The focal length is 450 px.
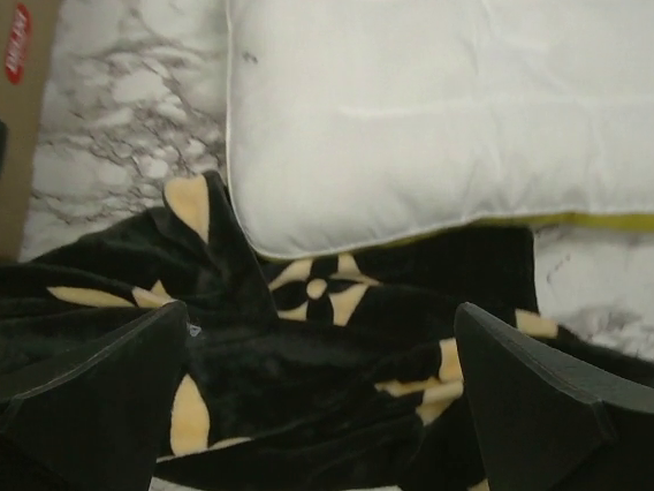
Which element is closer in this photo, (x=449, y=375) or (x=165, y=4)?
(x=449, y=375)

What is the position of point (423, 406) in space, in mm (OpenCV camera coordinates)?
(83, 139, 384)

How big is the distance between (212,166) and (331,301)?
0.193 meters

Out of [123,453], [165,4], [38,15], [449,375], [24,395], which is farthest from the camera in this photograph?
[165,4]

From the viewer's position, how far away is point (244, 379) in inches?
15.45

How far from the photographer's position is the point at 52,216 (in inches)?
17.68

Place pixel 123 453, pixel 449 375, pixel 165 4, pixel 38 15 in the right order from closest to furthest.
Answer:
pixel 123 453 < pixel 449 375 < pixel 38 15 < pixel 165 4

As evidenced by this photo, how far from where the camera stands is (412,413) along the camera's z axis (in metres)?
0.387

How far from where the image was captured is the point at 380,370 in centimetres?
38.1

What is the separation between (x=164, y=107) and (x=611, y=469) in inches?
20.10

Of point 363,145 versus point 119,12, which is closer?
point 363,145

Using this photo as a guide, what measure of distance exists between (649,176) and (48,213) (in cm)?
58.2

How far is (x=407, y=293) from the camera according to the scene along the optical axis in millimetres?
415

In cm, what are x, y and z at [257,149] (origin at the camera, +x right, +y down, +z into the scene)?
(-6.2, -8.5, 40.6)

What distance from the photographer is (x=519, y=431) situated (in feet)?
0.309

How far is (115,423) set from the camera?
101 millimetres

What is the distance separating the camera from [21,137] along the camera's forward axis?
0.431m

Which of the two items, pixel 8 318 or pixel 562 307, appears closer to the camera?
pixel 8 318

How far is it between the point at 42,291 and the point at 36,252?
6.0 centimetres

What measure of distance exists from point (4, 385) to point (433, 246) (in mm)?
392

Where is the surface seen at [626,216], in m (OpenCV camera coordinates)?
(0.293, -0.029, 0.428)

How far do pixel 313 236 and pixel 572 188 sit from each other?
0.247 meters

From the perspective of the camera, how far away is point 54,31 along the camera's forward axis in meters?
0.499
